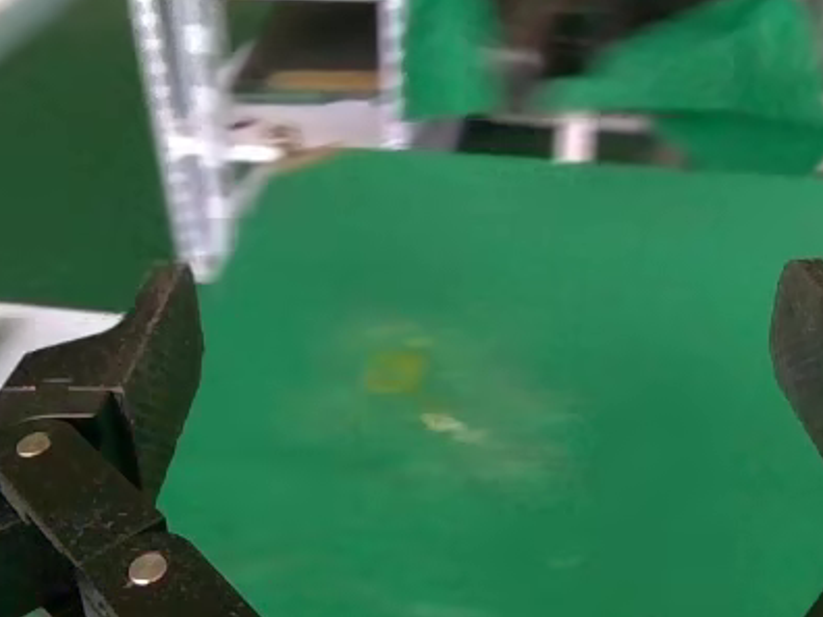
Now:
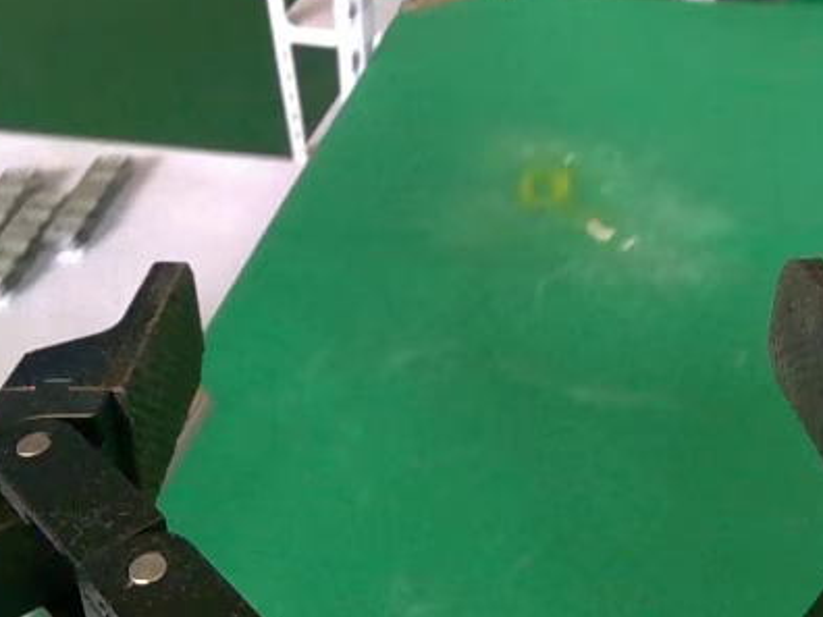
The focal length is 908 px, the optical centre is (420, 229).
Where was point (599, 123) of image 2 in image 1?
[449, 301]
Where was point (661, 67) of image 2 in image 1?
[512, 236]
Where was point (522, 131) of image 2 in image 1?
[375, 311]
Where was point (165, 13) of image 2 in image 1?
[59, 111]
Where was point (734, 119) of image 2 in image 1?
[576, 294]
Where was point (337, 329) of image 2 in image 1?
hidden
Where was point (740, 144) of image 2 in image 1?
[580, 322]
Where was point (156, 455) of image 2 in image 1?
on the gripper
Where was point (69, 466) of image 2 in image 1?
on the gripper
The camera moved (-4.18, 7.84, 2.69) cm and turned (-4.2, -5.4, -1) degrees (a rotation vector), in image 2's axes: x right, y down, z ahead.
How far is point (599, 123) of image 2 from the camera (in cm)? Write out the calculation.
Match in image 1: (449, 301)
Lens distortion: small
Without the rotation = (449, 301) rotated by (4.2, 5.4, 1) degrees = (534, 236)
Shift in y = 236 - 123 = 113 px
Pixels from centre = 236 - 229 = 7 px
Depth = (focal length · move down - pixels from centre · move ahead) / shift = (908 · 7.84 - 7 · 2.69) / 113 = (7118.72 - 18.83) / 113 = 7099.89 / 113 = 62.8 cm
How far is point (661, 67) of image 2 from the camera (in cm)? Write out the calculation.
Match in image 1: (512, 236)
Lens distortion: small
Without the rotation = (512, 236) rotated by (4.2, 5.4, 1) degrees = (600, 171)
Shift in y = 171 - 67 = 104 px
Pixels from centre = 171 - 229 = -58 px
Depth = (focal length · move down - pixels from centre · move ahead) / shift = (908 · 7.84 - (-58) · 2.69) / 104 = (7118.72 - (-156.02)) / 104 = 7274.74 / 104 = 69.9 cm
